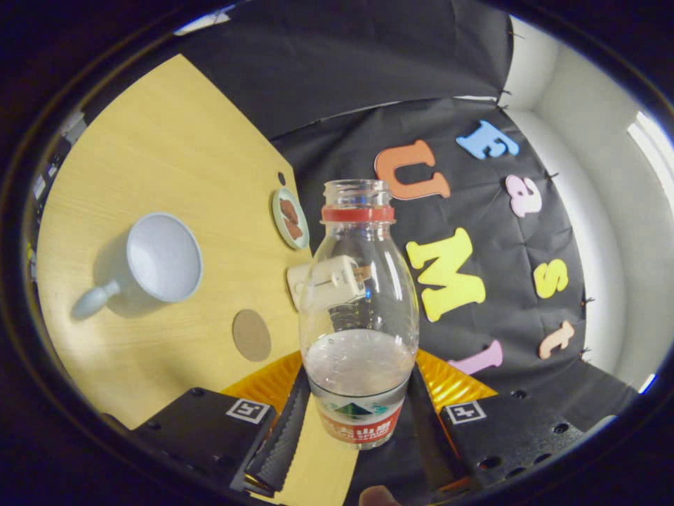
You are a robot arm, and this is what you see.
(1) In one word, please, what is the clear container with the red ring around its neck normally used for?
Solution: Drinking
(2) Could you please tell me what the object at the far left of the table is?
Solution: It is a pale mug with a handle.
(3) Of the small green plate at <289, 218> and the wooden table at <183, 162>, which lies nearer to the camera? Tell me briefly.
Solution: The wooden table, by the look of it.
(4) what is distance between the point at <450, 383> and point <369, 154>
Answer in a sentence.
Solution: The distance is about 1.052 metres.
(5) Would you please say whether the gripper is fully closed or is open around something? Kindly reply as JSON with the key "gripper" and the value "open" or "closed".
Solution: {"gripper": "open"}
